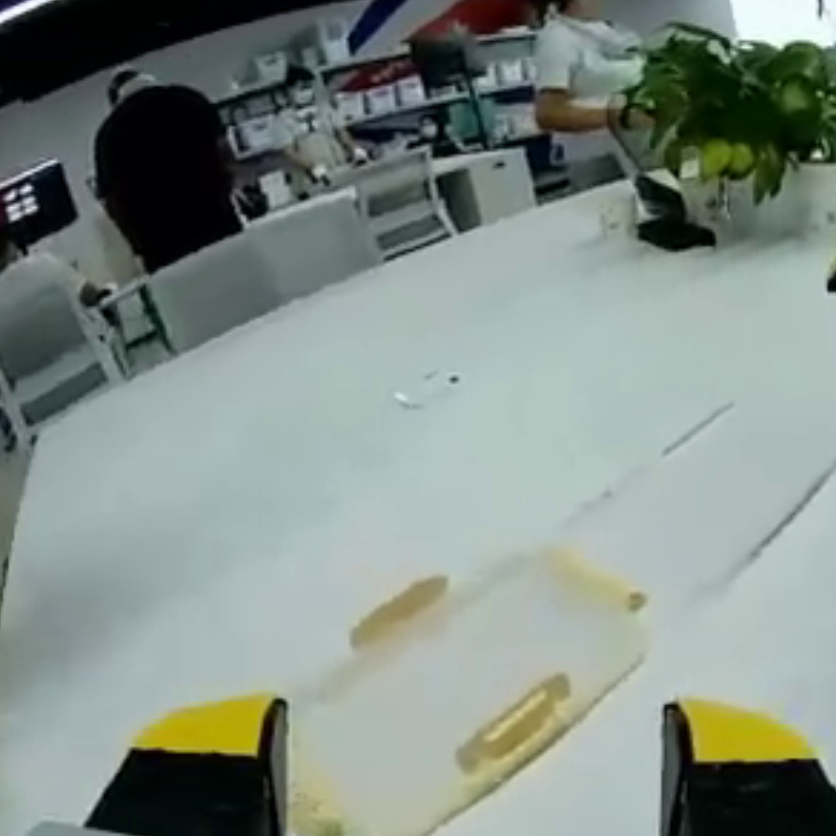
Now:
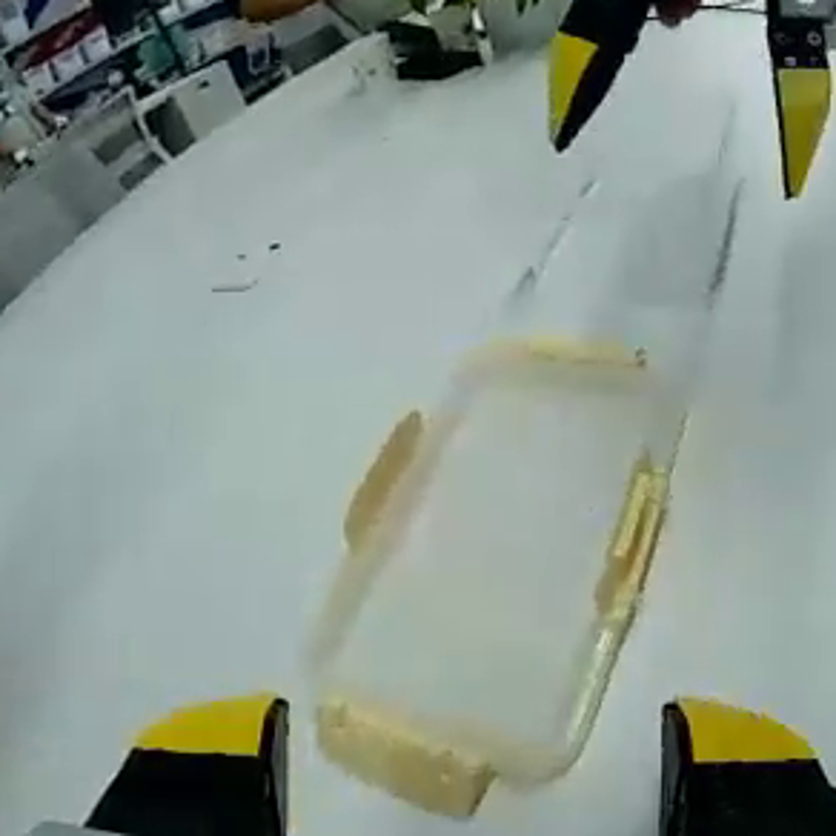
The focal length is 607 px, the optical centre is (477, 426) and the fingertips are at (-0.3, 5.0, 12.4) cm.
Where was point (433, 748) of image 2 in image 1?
[321, 805]
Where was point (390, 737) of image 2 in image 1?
[300, 788]
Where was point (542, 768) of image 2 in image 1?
out of view
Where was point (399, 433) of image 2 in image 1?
[417, 588]
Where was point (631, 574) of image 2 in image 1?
[506, 756]
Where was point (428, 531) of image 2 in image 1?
[412, 663]
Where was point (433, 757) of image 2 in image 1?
[321, 807]
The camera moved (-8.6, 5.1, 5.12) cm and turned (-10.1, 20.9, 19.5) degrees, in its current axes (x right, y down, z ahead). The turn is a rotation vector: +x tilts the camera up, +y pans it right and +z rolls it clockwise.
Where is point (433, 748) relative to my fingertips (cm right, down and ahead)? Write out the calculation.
Match in image 1: (321, 805)
Lens distortion: large, but it has little effect on this depth
Without the rotation = (321, 805) rotated by (10.1, -20.9, -19.5) degrees = (217, 775)
Parallax in x = 217 - 433 = -216 px
Pixels from centre = 217 - 477 = -260 px
Depth = (focal length * move right - pixels from centre * move ahead) / parallax = (607 * (-8.6) - (-260) * 5.12) / (-216) = (-5220.2 - (-1331.2)) / (-216) = -3889 / (-216) = 18.0 cm
Right of the camera ~ -1.4 cm
Down from the camera ~ 10.6 cm
From the fingertips = (right, down, depth) - fingertips = (-1.4, 10.6, 18.0) - (-0.3, 5.0, 12.4) = (-1.1, 5.6, 5.6) cm
Between the fingers? no
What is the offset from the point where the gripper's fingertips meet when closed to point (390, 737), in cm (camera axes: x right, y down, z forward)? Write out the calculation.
Match in image 1: (300, 788)
Lens distortion: large, but it has little effect on this depth
Without the rotation = (300, 788) rotated by (10.1, -20.9, -19.5) degrees = (188, 772)
Parallax in x = 188 - 390 = -202 px
Pixels from centre = 188 - 477 = -289 px
Depth = (focal length * move right - pixels from centre * move ahead) / parallax = (607 * (-8.6) - (-289) * 5.12) / (-202) = (-5220.2 - (-1479.68)) / (-202) = -3740.52 / (-202) = 18.5 cm
Right of the camera ~ -2.9 cm
Down from the camera ~ 10.5 cm
From the fingertips = (right, down, depth) - fingertips = (-2.9, 10.5, 18.5) - (-0.3, 5.0, 12.4) = (-2.6, 5.5, 6.1) cm
Between the fingers? no
